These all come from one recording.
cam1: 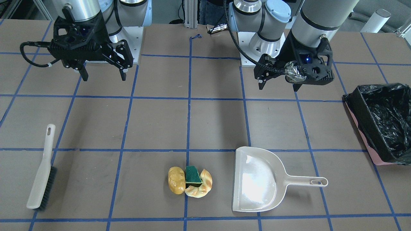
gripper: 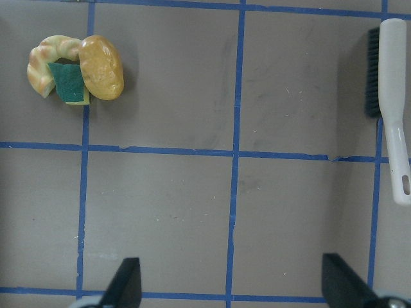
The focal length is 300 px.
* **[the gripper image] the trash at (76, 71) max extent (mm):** 64
